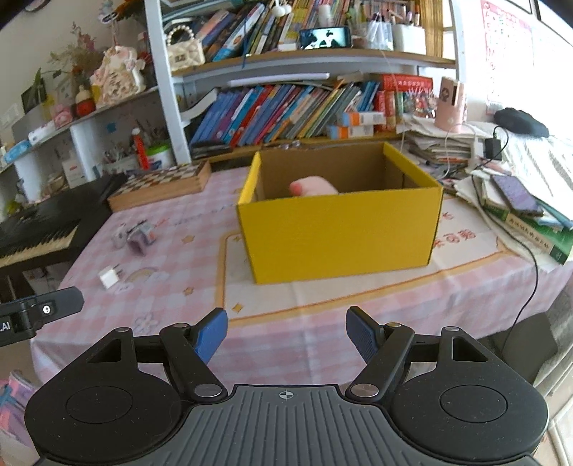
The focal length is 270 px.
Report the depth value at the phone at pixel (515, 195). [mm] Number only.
369

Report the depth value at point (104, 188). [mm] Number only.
684

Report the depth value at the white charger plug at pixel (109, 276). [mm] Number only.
371

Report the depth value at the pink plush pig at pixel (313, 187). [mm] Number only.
406

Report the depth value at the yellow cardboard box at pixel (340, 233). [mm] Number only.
304

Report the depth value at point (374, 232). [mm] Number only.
304

